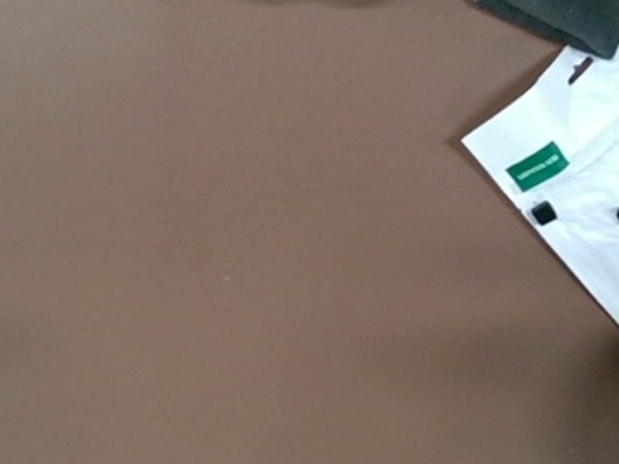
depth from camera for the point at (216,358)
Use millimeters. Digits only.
570
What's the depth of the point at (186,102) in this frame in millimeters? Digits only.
527
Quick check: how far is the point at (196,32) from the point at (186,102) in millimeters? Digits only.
51
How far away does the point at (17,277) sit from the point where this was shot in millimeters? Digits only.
549
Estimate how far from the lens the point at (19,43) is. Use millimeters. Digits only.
513
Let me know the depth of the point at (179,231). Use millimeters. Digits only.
547
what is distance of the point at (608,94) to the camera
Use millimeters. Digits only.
529
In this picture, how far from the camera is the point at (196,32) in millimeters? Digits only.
516
